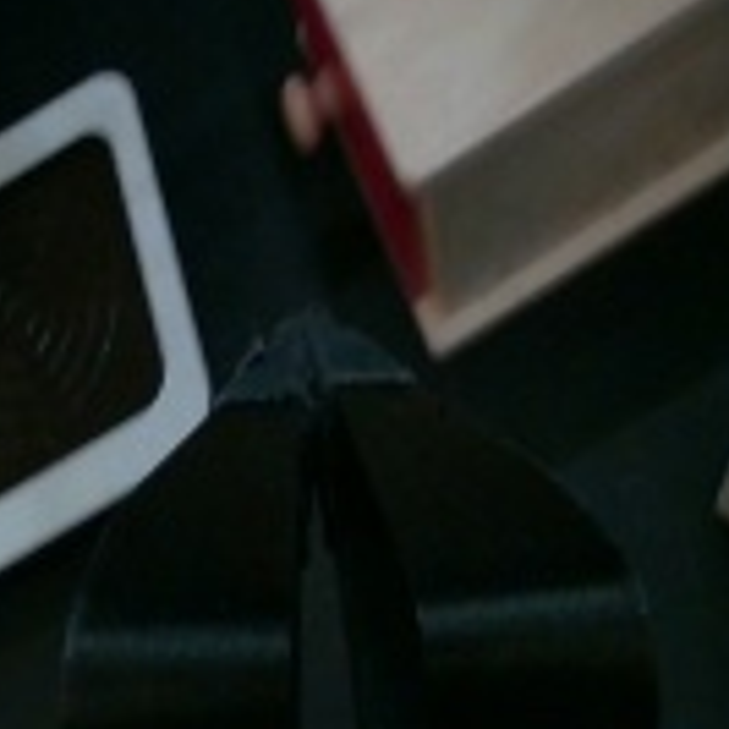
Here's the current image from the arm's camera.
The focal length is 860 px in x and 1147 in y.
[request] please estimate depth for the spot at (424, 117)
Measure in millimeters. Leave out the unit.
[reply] 273
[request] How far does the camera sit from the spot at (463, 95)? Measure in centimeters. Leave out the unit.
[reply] 27.2
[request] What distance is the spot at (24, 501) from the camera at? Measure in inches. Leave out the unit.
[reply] 13.5
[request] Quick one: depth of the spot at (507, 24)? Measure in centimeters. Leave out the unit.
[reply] 27.6
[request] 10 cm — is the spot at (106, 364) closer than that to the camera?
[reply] No
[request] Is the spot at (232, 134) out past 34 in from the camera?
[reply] No
